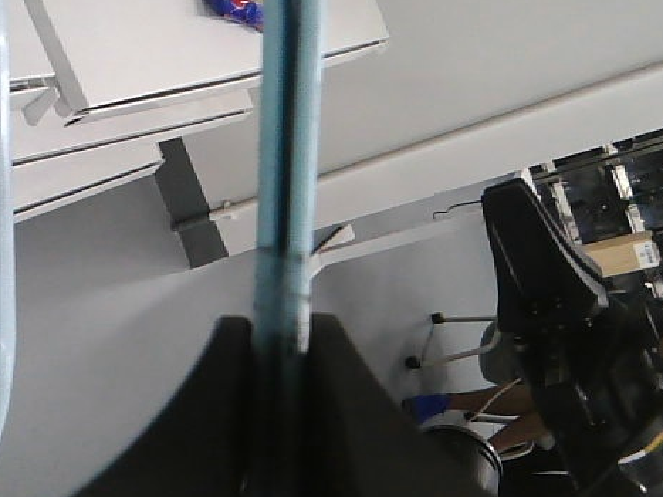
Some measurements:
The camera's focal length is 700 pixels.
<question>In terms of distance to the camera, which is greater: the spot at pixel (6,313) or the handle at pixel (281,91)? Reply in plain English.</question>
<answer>The more distant is the spot at pixel (6,313).</answer>
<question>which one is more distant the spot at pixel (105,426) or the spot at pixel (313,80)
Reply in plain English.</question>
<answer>Farther: the spot at pixel (105,426)</answer>
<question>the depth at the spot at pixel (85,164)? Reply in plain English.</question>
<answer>1.23 m from the camera.</answer>
